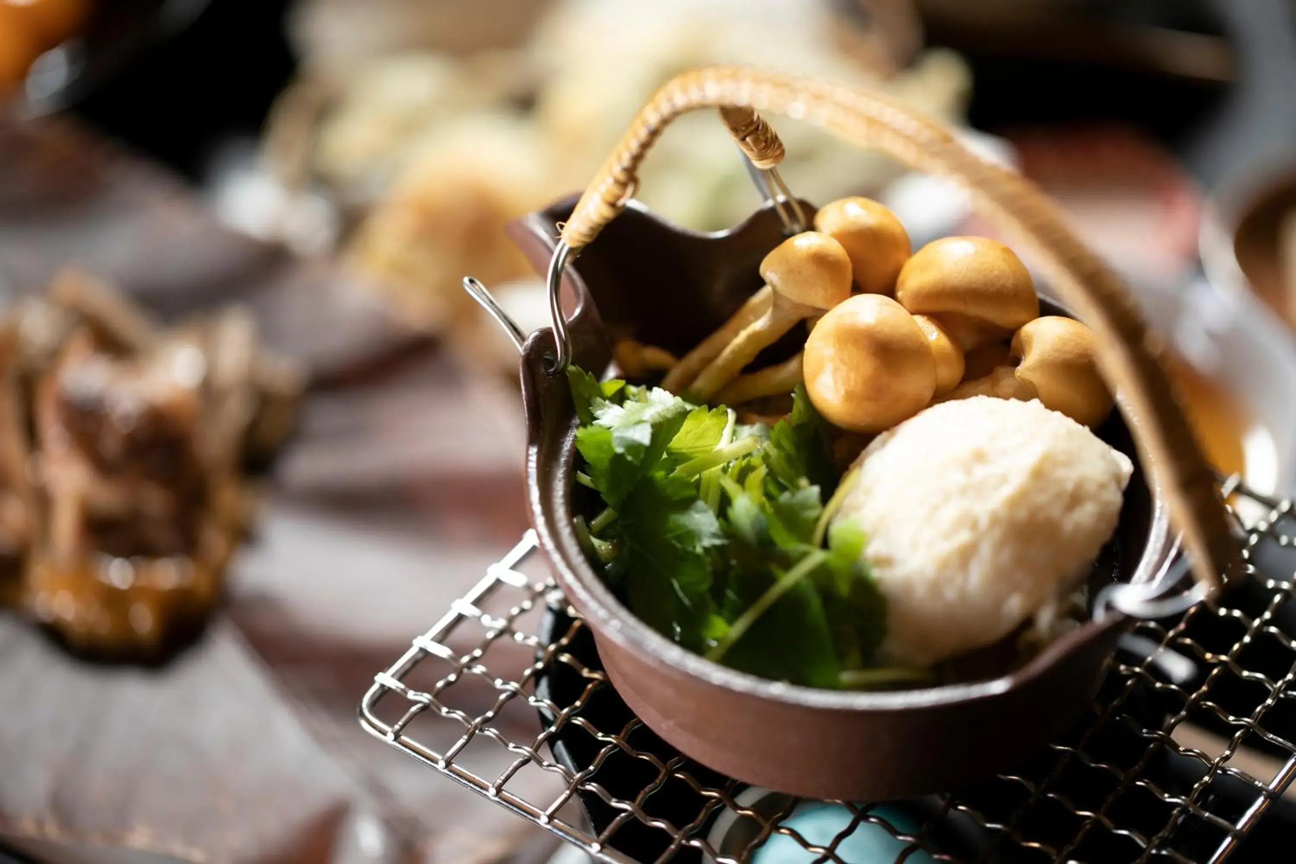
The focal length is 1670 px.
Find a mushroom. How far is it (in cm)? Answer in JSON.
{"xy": [792, 301], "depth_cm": 37.3}
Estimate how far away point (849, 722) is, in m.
0.320
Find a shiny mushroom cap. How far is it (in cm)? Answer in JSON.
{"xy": [968, 289], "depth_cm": 36.3}
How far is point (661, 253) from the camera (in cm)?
40.4
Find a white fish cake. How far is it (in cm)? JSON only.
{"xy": [981, 521], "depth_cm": 33.5}
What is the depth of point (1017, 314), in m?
0.367
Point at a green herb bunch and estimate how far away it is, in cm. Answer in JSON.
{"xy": [729, 534], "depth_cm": 35.1}
